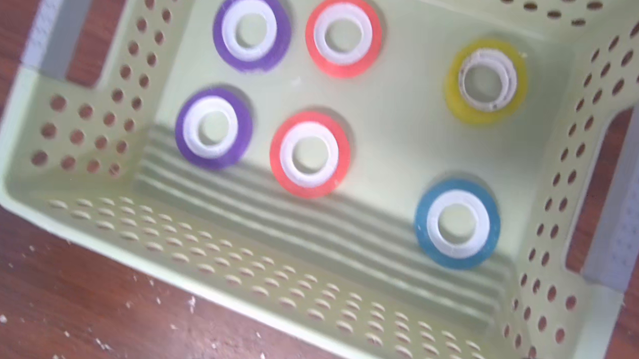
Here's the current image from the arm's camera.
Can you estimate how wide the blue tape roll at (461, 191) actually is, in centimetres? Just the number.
5.5
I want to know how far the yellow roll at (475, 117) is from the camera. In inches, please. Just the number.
9.1
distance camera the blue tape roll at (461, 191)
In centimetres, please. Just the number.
22.9
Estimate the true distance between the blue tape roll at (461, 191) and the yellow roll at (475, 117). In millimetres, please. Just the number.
47
